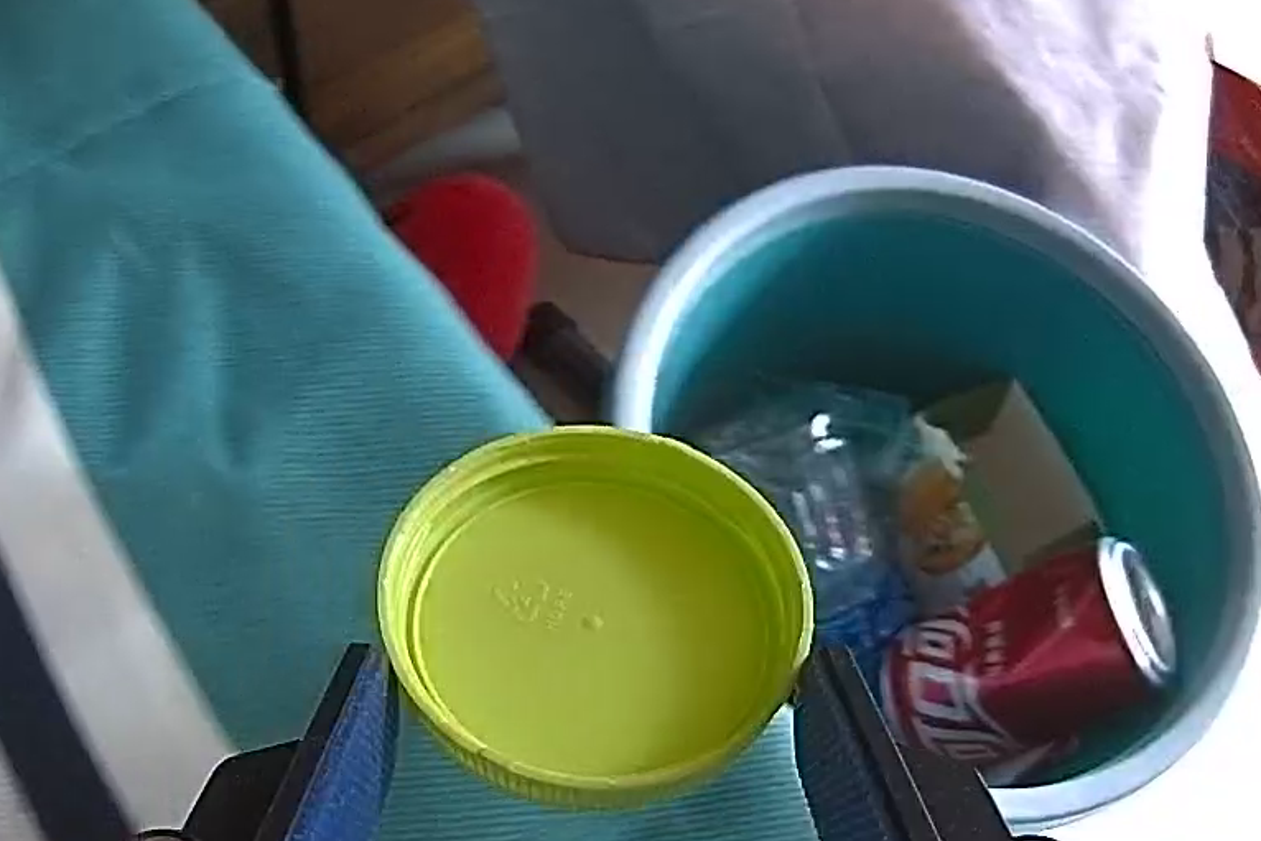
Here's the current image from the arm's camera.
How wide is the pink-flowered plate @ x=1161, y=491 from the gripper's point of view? pink-flowered plate not found
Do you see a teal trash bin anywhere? yep
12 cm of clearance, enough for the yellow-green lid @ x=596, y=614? yep
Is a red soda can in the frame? yep
